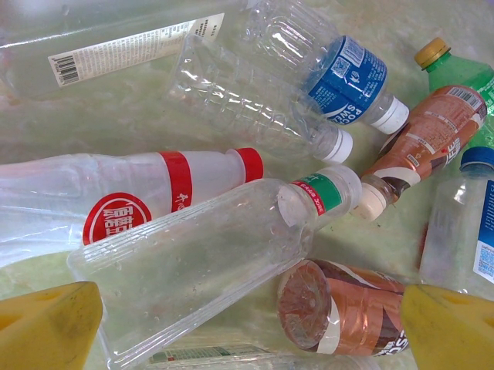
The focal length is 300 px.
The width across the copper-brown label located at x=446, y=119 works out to 5.0 cm.
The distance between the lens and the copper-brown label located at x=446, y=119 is 26.6 cm.
